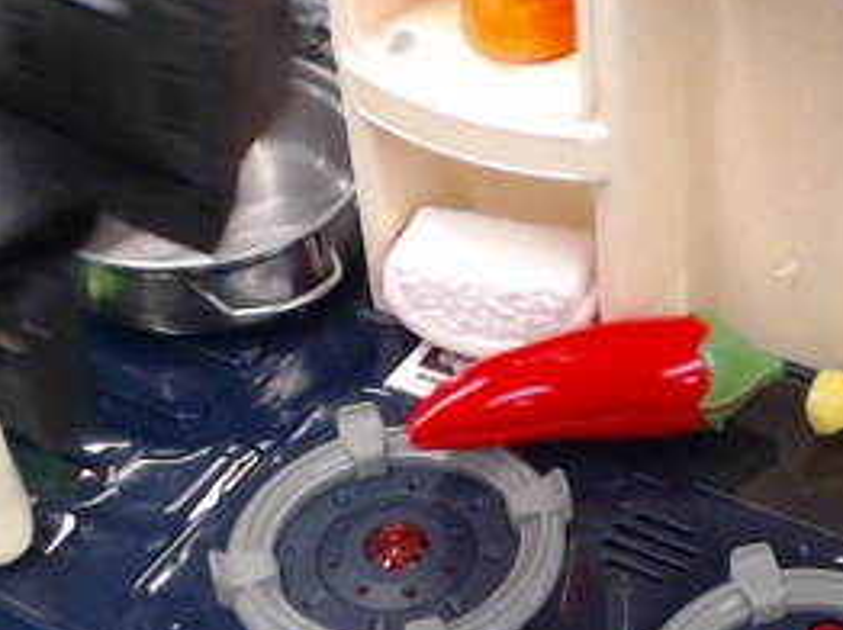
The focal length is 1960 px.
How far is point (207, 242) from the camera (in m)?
0.380
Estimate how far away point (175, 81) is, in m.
0.291
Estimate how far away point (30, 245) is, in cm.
31.3
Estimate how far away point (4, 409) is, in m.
0.343
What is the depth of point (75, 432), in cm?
34.2
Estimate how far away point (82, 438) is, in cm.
34.8
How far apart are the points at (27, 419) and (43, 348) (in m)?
0.035
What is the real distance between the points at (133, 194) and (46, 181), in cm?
7.9
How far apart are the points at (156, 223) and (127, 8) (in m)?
0.101
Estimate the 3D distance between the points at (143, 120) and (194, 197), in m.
0.072
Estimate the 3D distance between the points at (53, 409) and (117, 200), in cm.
6.7
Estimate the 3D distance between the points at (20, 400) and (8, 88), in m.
0.059
